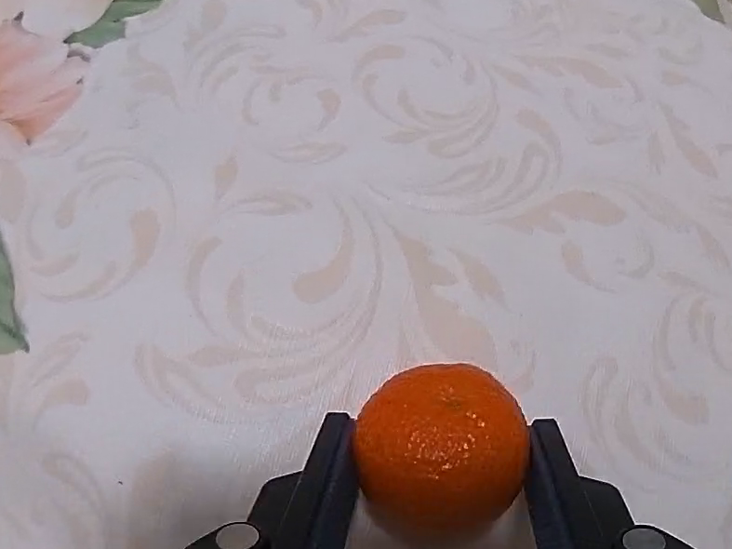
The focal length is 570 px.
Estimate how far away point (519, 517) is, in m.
0.125
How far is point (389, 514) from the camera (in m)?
0.101
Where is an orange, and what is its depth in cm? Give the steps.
Pixel: (438, 437)
Edge pixels: (352, 450), (528, 450)
Apparent size = 528 - 352 = 176 px
True size ≈ 3.3 cm
Depth = focal length · true size / apparent size = 570 · 3.3 / 176 = 10.7 cm
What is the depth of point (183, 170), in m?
0.151
